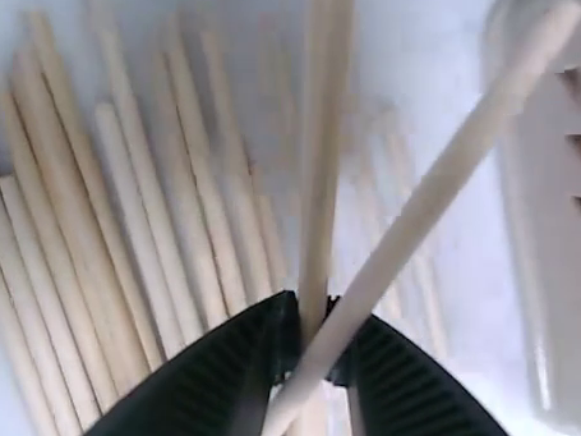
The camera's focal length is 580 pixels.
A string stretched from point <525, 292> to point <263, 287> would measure 3.8 inches.
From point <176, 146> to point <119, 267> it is 1.6 inches.
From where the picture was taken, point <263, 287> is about 7.4 inches away.
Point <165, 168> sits 6.8 inches from the camera.
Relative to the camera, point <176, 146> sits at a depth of 6.8 inches.
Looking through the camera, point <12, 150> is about 6.3 inches away.
